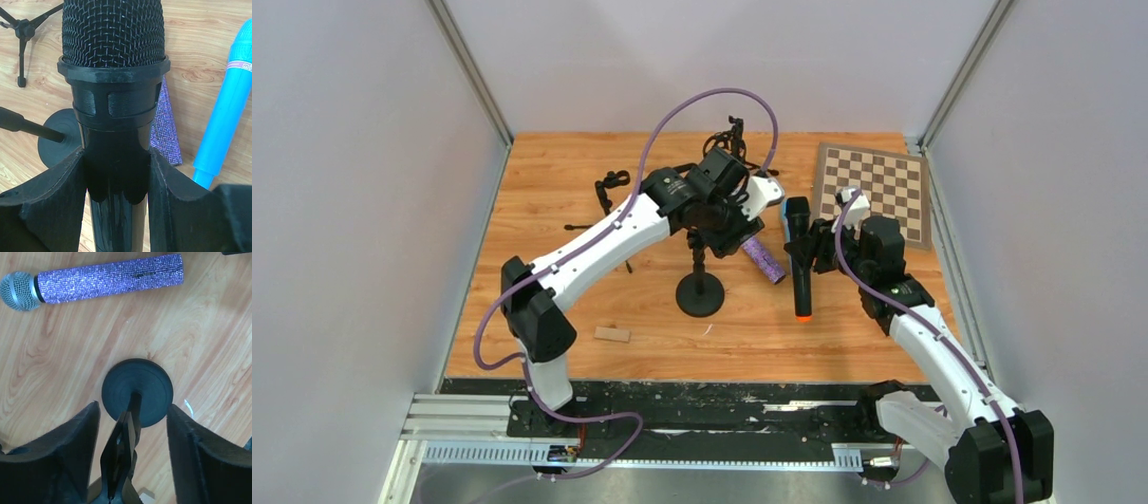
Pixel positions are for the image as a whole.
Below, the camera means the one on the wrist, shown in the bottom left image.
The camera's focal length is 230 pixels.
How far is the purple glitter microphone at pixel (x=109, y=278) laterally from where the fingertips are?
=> Left: 3.0 cm.
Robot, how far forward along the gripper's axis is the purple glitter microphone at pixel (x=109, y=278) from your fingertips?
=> Approximately 19.5 cm.
